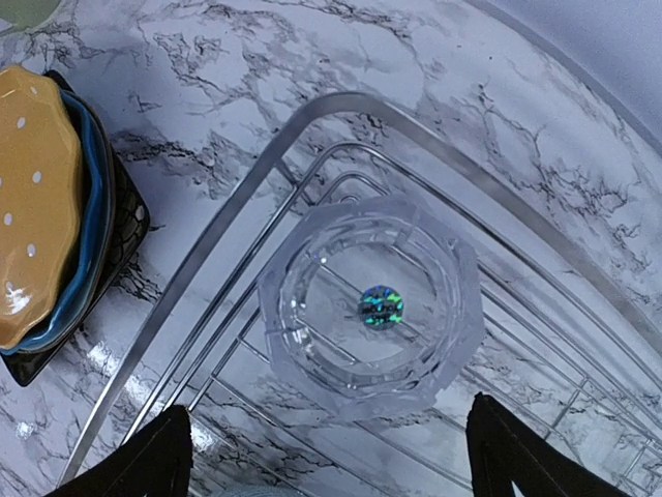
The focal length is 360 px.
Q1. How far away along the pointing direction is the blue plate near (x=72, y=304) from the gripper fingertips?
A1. about 8.1 centimetres

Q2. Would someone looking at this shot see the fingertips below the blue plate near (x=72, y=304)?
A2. yes

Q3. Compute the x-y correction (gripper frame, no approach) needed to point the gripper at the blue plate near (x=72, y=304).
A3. 15.2 centimetres to the left / 2.2 centimetres down

